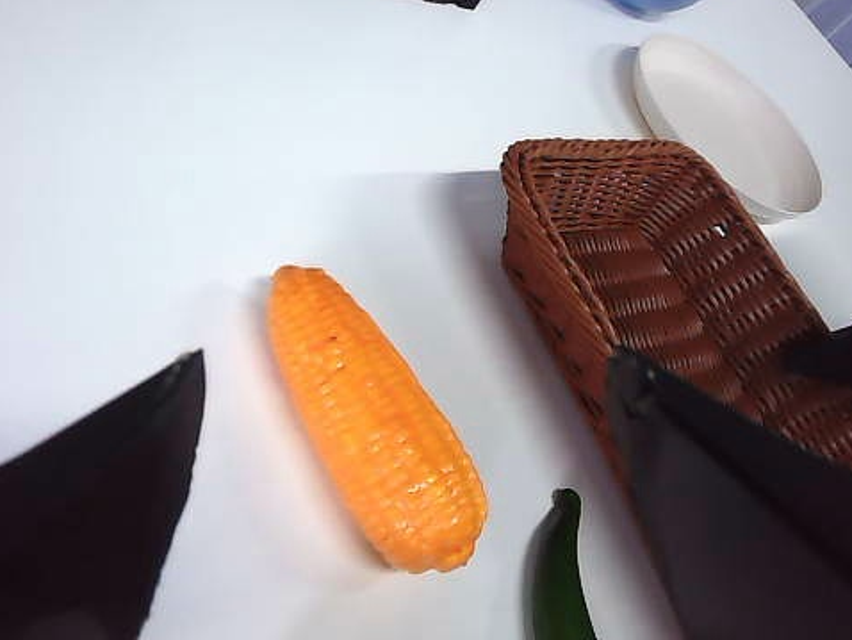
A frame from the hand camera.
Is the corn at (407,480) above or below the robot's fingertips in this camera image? Below.
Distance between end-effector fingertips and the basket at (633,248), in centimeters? 43.0 cm.
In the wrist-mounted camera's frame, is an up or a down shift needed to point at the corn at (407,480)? Down.
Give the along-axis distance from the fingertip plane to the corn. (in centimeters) 13.8 cm.
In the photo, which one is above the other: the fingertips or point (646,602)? The fingertips.
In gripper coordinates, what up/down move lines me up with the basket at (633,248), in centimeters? Down by 13.5 cm.
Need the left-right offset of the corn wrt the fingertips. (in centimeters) Left by 0.1 cm.
